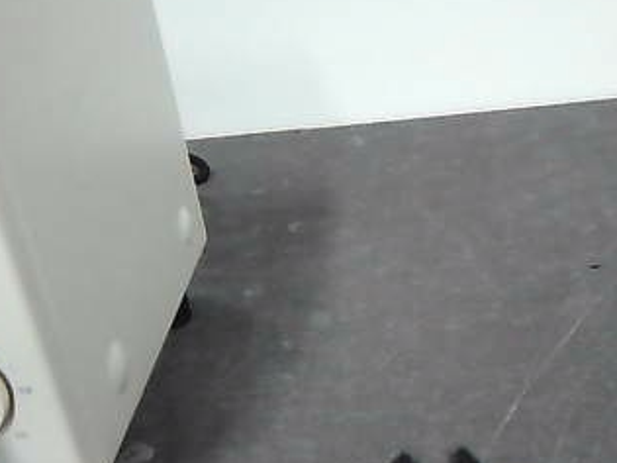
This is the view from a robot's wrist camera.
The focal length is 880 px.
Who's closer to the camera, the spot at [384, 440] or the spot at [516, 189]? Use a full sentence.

Of the two, the spot at [384, 440] and the spot at [516, 189], the one nearest the camera is the spot at [384, 440].

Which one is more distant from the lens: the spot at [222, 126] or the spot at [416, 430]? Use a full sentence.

Between the spot at [222, 126] and the spot at [416, 430], the more distant from the lens is the spot at [222, 126].

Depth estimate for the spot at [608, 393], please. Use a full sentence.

The spot at [608, 393] is at a depth of 0.362 m.

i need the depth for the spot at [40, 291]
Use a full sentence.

The range from the camera to the spot at [40, 291] is 0.280 m.

